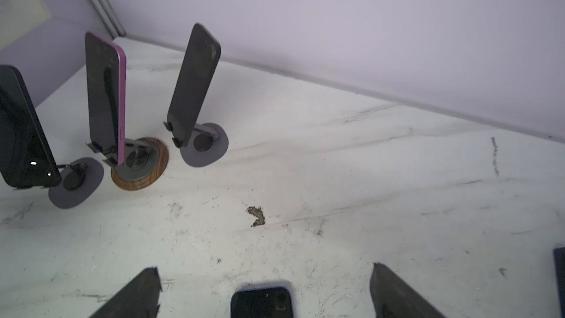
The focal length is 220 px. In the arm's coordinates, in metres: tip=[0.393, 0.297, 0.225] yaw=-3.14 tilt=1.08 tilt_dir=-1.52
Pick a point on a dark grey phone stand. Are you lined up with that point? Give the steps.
Dark grey phone stand: at (205, 147)
Where the gripper would land, going straight down: (276, 301)
Gap right in the picture ≈ -0.112 m
Gap up in the picture ≈ 0.209 m
Picture right, in the arm's axes = (cos(yaw), sin(yaw)) = (cos(-3.14), sin(-3.14)) = (-1.000, -0.002)
Picture up, in the arm's axes = (-sin(yaw), cos(yaw)) = (0.002, -1.000)
Move = gap right × picture right + gap up × picture up = -0.112 × (-1.000, -0.002) + 0.209 × (0.002, -1.000) = (0.112, -0.209) m
New position = tip + move = (0.393, 0.297) + (0.112, -0.209) = (0.505, 0.088) m
Length of the move = √(0.112² + (-0.209)²) = 0.237 m
Lined up (within 0.02 m)? 0.237 ≥ 0.02, so no
